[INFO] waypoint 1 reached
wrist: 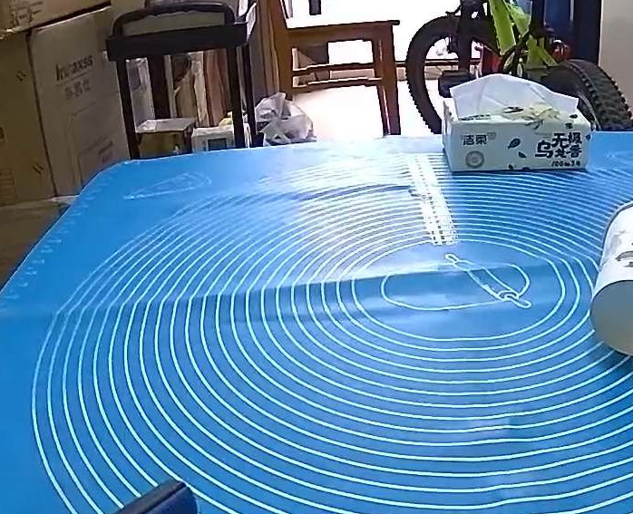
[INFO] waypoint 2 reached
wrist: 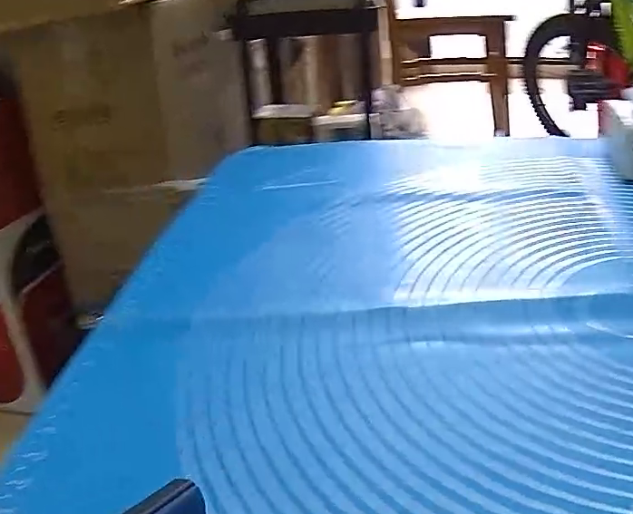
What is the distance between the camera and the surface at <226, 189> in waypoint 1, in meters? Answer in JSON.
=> {"value_m": 0.638}
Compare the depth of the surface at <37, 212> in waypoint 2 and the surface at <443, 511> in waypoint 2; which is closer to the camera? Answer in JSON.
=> {"value": "surface at <443, 511> in waypoint 2"}
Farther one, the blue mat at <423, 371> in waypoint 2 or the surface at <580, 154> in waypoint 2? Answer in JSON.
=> {"value": "surface at <580, 154> in waypoint 2"}
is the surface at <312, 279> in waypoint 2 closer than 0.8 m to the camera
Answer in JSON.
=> {"value": true}
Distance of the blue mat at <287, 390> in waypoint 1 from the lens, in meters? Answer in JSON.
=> {"value_m": 0.350}
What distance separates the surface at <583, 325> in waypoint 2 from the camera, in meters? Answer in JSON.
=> {"value_m": 0.351}
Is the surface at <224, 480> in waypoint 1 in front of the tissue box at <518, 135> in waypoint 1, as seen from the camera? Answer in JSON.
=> {"value": true}
